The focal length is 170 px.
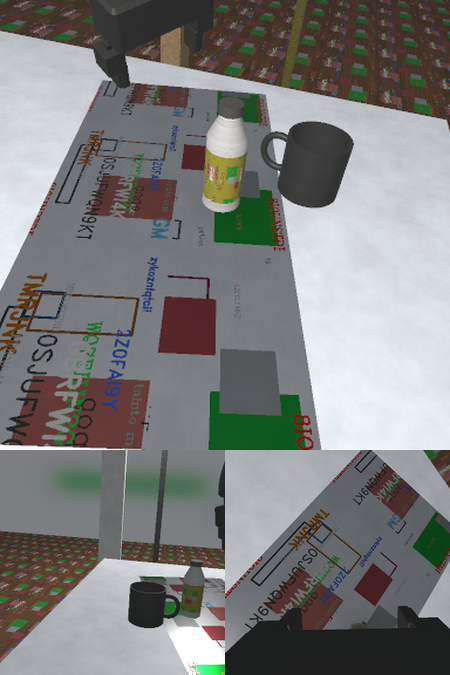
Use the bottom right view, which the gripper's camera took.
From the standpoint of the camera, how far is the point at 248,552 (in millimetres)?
324

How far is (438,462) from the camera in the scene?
117.8 centimetres

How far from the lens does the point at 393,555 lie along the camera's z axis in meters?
0.368

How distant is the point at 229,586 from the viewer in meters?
0.312

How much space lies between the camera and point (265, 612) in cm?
31.5

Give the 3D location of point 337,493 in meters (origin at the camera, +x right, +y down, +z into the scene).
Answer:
(0.002, -0.146, 0.365)

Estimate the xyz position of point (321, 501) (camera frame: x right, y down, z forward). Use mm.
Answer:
(-30, -123, 357)

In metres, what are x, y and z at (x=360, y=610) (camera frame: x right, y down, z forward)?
(0.046, 0.095, 0.341)

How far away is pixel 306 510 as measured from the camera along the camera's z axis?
1.149 feet

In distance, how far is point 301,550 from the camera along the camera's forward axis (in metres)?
0.338

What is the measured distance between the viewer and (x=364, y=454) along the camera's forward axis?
15.26 inches

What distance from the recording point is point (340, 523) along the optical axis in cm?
35.8

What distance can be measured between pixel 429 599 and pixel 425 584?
0.035 m
